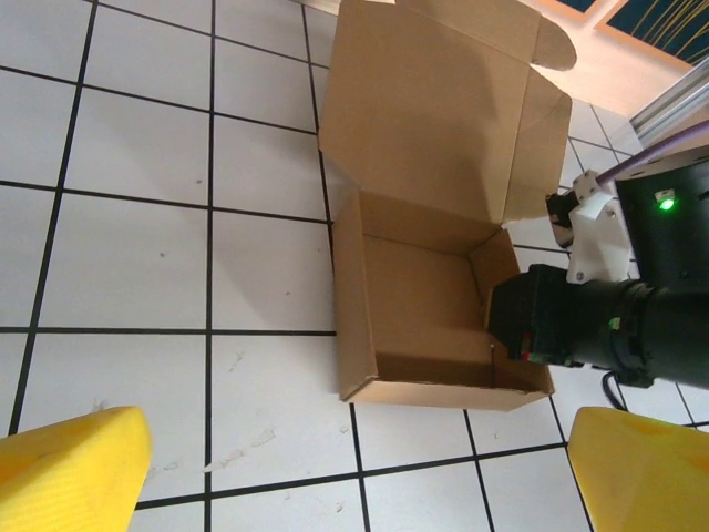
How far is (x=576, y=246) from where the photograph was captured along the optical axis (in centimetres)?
29.3

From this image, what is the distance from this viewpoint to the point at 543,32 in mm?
394

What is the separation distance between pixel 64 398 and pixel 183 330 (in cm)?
7.5

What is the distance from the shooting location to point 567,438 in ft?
1.26

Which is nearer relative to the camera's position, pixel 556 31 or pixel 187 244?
pixel 187 244

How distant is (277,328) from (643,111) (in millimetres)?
765

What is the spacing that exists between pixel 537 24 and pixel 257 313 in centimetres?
35.3

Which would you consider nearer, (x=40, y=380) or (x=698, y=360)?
(x=698, y=360)

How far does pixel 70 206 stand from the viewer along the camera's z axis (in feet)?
0.97

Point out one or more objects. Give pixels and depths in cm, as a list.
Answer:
- box (427,293): 38.8 cm

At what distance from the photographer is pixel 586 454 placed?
0.09m

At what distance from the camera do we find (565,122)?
1.342ft

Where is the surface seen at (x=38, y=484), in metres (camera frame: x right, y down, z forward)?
(-0.046, 0.031, 0.063)

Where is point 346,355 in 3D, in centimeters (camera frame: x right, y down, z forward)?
(-0.4, 6.1, 30.9)

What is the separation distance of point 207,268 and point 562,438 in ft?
1.09

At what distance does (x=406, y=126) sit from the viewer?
35.1cm

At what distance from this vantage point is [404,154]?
1.154ft

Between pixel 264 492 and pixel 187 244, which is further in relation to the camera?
pixel 187 244
